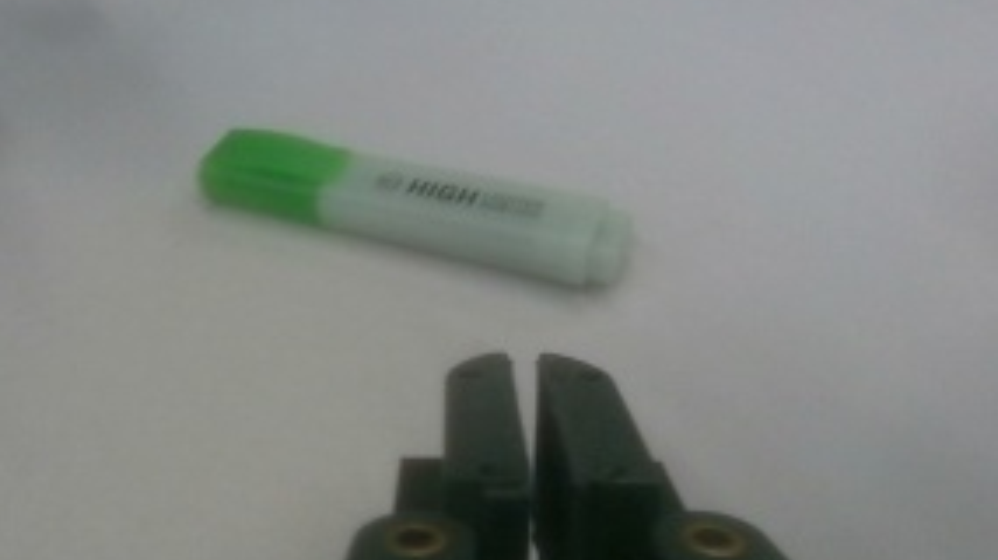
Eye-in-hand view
Which way must the camera pan, right or left, for the green cap at (267, 169) to leave the frame without ever passing the middle? -> Right
If I add a logo on one half, which half keeps it off the green cap at (267, 169), right or left? -> Right
